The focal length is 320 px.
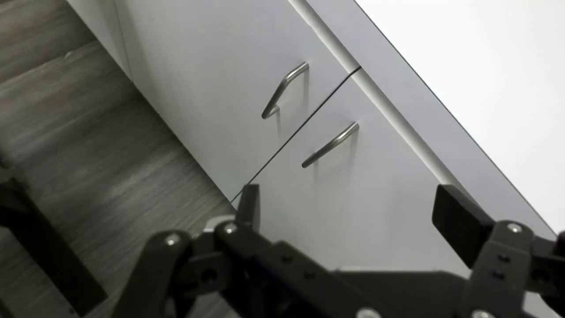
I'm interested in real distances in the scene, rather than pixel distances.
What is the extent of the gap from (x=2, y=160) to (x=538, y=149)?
3.608ft

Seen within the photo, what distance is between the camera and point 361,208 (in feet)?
1.434

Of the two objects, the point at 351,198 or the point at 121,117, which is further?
the point at 121,117

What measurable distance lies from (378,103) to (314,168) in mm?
184

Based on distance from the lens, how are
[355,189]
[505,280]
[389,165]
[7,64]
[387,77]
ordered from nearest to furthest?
[505,280]
[387,77]
[389,165]
[355,189]
[7,64]

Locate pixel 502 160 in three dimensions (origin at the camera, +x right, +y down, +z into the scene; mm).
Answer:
(166, 1, 249)

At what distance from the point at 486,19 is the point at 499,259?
0.272 meters

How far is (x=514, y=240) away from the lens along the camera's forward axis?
107mm

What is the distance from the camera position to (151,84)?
34.02 inches

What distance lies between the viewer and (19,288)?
2.559 ft

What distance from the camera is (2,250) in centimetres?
78.8

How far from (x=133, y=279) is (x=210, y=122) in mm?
617

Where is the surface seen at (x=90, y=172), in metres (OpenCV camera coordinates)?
(-0.541, 0.038, 0.901)

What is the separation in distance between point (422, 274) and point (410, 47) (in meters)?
0.207

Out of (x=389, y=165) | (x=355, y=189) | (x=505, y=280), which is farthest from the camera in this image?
(x=355, y=189)

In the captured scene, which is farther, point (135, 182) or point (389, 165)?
point (135, 182)

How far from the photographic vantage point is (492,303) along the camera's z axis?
0.239ft

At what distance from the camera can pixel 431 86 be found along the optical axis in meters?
0.249

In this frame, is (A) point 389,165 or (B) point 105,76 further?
(B) point 105,76

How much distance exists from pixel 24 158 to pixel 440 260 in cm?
100.0

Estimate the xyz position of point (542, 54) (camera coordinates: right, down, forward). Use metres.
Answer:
(0.232, -0.095, 0.293)

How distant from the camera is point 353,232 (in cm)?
50.0

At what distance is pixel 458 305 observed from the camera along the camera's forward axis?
73 millimetres
